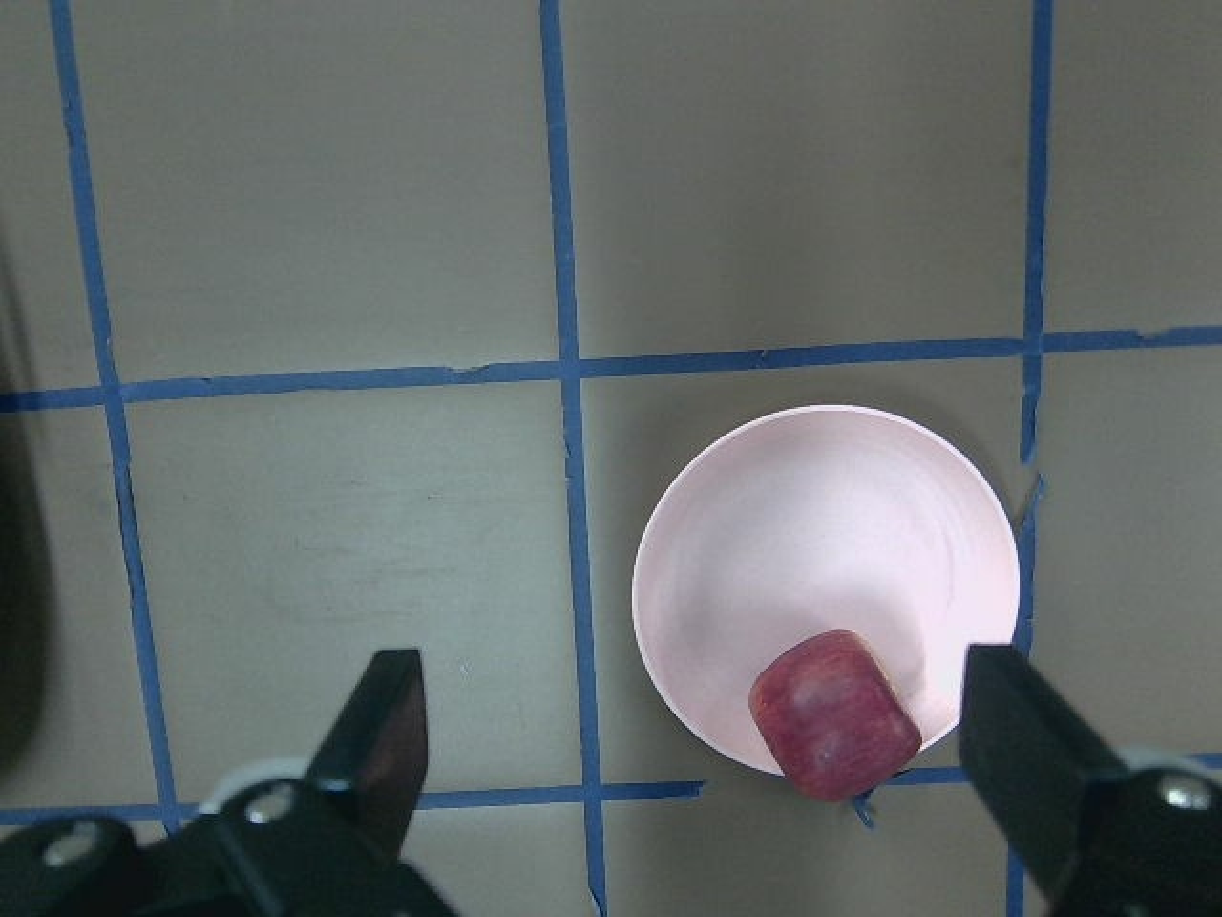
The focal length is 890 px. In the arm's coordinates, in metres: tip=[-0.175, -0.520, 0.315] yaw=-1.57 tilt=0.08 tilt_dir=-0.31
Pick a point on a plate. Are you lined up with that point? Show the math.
Plate: at (821, 535)
Where the gripper would land: (648, 448)
Offset right in the image ≈ 0.091 m
Offset up in the image ≈ -0.047 m
Image right, in the arm's axes = (cos(yaw), sin(yaw)) = (cos(-1.57), sin(-1.57)) = (0.001, -1.000)
Image up, in the arm's axes = (-sin(yaw), cos(yaw)) = (1.000, 0.001)
Move = offset right * image right + offset up * image up = 0.091 * (0.001, -1.000) + (-0.047) * (1.000, 0.001) = (-0.047, -0.091) m
Goal = tip + move = (-0.175, -0.520) + (-0.047, -0.091) = (-0.222, -0.611) m
Length of the move = sqrt((-0.047)^2 + (-0.091)^2) = 0.102 m
Lined up (within 0.02 m)? 0.102 >= 0.02, so no
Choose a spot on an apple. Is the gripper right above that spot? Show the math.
Apple: at (833, 713)
Where the gripper would land: (648, 448)
Offset right in the image ≈ 0.083 m
Offset up in the image ≈ -0.118 m
Image right, in the arm's axes = (cos(yaw), sin(yaw)) = (cos(-1.57), sin(-1.57)) = (0.001, -1.000)
Image up, in the arm's axes = (-sin(yaw), cos(yaw)) = (1.000, 0.001)
Move = offset right * image right + offset up * image up = 0.083 * (0.001, -1.000) + (-0.118) * (1.000, 0.001) = (-0.118, -0.083) m
Goal = tip + move = (-0.175, -0.520) + (-0.118, -0.083) = (-0.293, -0.603) m
Length of the move = sqrt((-0.118)^2 + (-0.083)^2) = 0.144 m
Lined up (within 0.02 m)? 0.144 >= 0.02, so no
